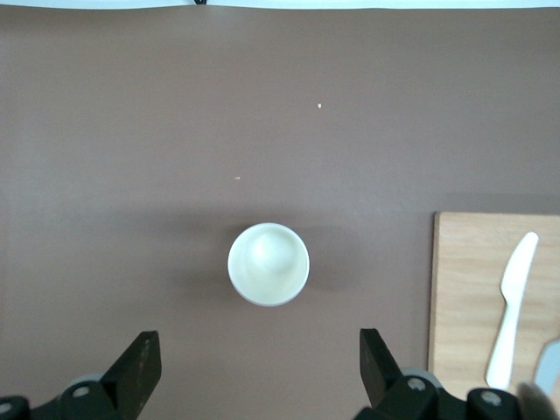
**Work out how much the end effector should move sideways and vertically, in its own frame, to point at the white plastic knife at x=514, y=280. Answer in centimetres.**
26cm right, 4cm down

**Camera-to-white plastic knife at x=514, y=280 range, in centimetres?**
36cm

